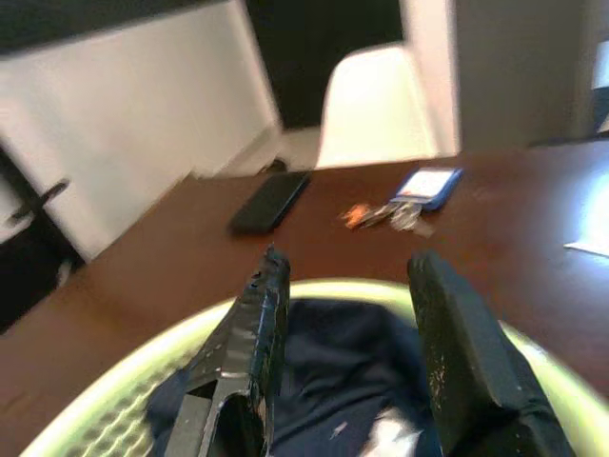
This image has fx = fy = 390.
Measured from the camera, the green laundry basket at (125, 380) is 24.8 cm away.
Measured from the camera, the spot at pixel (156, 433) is 24.9 cm away.
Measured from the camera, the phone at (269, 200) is 59.5 cm away.
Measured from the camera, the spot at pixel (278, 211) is 55.5 cm away.
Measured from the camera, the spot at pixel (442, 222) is 43.5 cm away.
